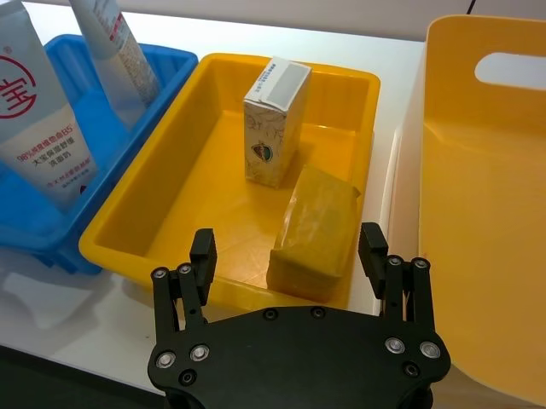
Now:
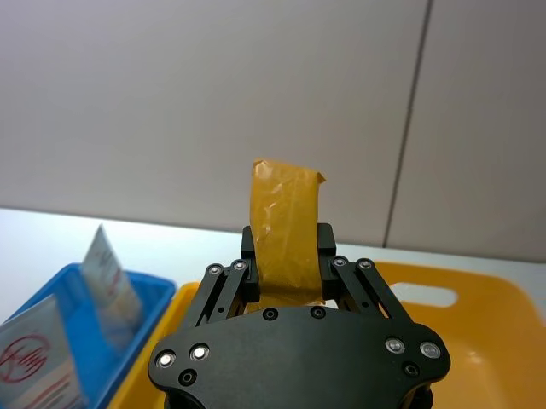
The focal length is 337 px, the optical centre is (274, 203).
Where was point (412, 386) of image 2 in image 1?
on the gripper
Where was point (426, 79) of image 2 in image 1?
out of view
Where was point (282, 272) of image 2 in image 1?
moved
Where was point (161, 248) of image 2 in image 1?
[177, 42]
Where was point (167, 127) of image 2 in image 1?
out of view
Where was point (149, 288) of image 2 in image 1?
[164, 59]
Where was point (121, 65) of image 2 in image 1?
out of view
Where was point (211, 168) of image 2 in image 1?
out of view
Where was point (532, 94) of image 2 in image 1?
out of view
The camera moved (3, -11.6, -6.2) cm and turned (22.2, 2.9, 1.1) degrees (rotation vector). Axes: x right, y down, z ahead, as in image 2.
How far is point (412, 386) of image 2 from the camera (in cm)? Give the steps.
In image 1: it moves with the camera, so can't triangulate
Depth by eye ≈ 9.5 cm
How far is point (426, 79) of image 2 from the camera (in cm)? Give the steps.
In image 1: out of view, so can't triangulate
Depth by eye ≈ 42.0 cm
